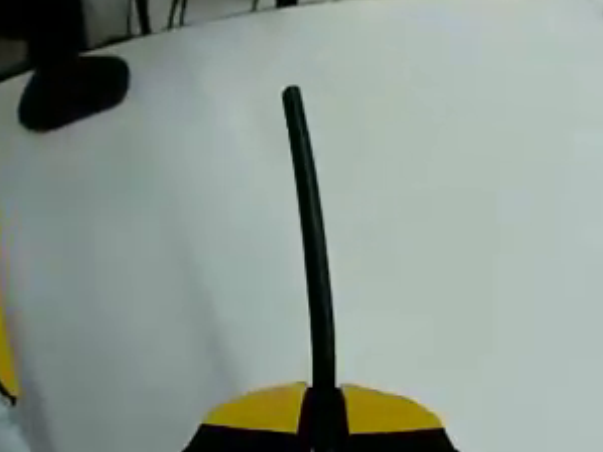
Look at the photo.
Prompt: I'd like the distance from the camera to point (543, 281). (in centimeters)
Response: 24 cm

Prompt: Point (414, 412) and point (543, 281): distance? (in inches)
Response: 8 in

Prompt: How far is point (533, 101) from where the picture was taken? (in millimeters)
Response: 346 mm

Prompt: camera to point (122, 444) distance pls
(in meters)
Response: 0.17 m

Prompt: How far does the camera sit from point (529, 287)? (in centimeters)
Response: 23 cm

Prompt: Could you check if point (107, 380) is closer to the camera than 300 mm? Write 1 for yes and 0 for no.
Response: 1

